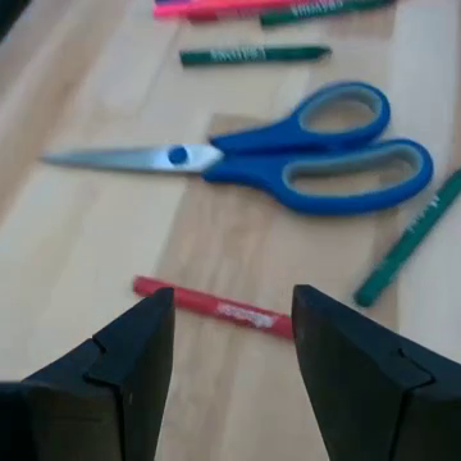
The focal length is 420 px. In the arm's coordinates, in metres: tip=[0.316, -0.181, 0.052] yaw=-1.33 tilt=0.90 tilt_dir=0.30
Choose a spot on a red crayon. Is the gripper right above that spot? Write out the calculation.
Red crayon: at (214, 309)
Going straight down, the gripper lands at: (235, 365)
Error right in the picture ≈ -0.008 m
Error up in the picture ≈ 0.023 m
Picture right, in the arm's axes = (cos(yaw), sin(yaw)) = (cos(-1.33), sin(-1.33)) = (0.238, -0.971)
Picture up, in the arm's axes = (-sin(yaw), cos(yaw)) = (0.971, 0.238)
Move = error right × picture right + error up × picture up = -0.008 × (0.238, -0.971) + 0.023 × (0.971, 0.238) = (0.020, 0.013) m
Goal = tip + move = (0.316, -0.181) + (0.020, 0.013) = (0.336, -0.168) m
Length of the move = √(0.020² + 0.013²) = 0.024 m
Lined up (within 0.02 m)? 0.024 ≥ 0.02, so no
